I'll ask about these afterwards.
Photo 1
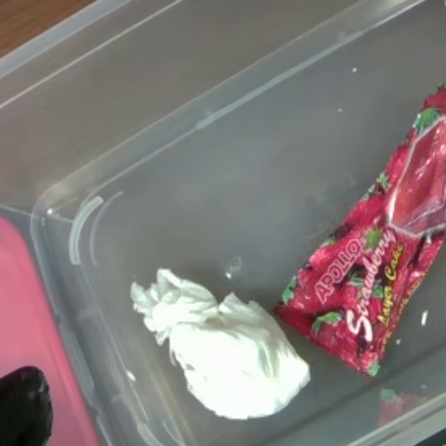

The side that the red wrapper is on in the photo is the right.
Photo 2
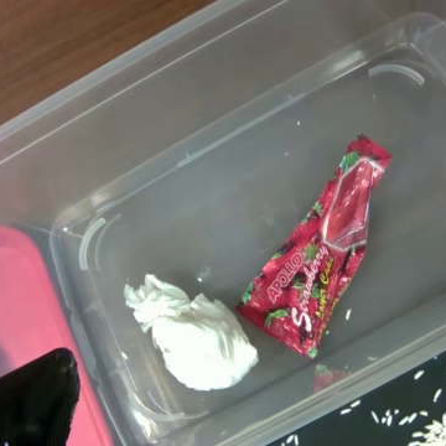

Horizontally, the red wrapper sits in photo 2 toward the right.
